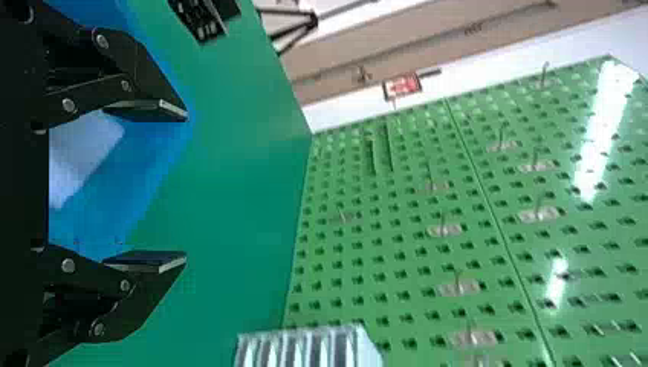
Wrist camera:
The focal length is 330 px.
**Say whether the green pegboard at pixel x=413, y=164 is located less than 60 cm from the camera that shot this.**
Nope

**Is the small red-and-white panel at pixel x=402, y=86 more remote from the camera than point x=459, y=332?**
Yep

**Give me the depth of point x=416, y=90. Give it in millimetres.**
1467 mm

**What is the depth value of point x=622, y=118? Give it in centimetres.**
82.2 cm

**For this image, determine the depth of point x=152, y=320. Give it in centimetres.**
41.3 cm

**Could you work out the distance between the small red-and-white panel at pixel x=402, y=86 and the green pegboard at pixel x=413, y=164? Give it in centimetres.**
71.4 cm

